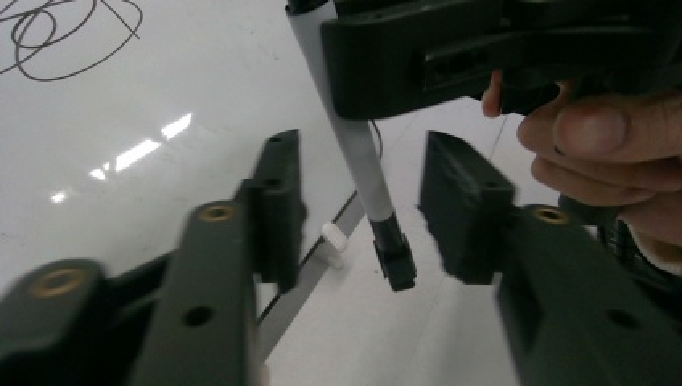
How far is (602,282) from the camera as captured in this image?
0.062 meters

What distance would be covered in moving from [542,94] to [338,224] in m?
0.175

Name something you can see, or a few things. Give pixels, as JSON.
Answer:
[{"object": "white marker", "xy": [349, 135]}]

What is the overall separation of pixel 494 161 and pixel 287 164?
32.4 centimetres

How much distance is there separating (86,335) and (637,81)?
13.7cm

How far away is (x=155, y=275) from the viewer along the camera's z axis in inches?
3.03

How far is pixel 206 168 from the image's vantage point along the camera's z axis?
19.3 cm

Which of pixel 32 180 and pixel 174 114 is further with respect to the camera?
pixel 174 114

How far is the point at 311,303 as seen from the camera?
235mm

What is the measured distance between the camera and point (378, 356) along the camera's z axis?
8.53 inches

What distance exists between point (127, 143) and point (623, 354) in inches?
7.66

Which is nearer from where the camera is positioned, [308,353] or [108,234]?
[108,234]

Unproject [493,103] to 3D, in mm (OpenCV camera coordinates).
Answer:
(67, -39, 153)

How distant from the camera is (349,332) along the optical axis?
0.738ft

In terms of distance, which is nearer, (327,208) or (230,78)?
(230,78)

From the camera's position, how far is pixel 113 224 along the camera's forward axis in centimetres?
15.8

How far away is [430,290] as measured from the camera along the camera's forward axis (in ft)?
0.832

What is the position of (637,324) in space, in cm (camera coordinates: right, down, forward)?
(4.6, 2.0, 5.4)
